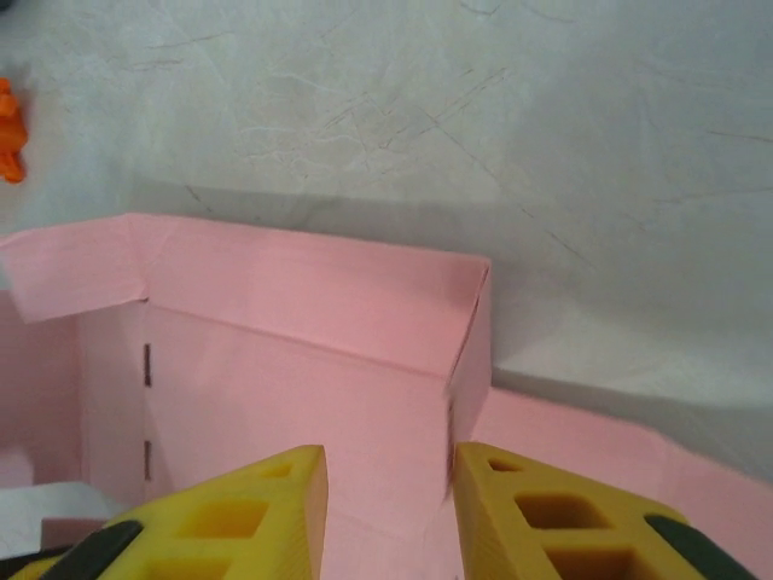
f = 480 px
> would 0.16 m of forward travel leave the gripper short of the pale pink die-cut card box at <288, 338>
Reply YES or NO.
NO
> Is the pale pink die-cut card box at <288, 338> to your left, gripper-wise? Reply YES or NO.
YES
